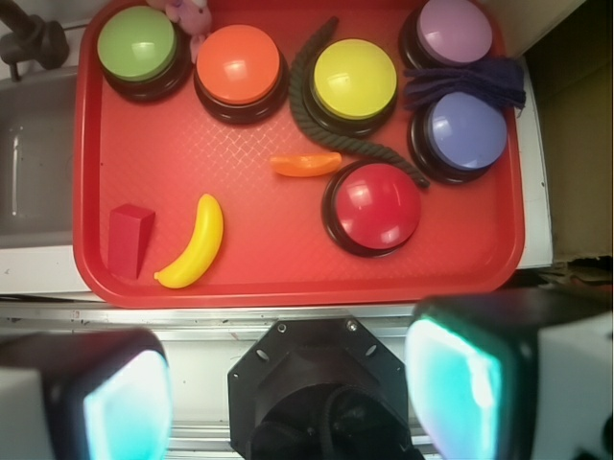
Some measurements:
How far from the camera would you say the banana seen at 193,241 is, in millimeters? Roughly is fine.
277

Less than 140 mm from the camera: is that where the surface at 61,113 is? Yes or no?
no

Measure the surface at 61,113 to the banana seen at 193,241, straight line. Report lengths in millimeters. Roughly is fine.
203

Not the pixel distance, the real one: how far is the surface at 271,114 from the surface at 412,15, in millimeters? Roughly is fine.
167

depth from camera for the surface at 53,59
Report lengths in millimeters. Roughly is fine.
294

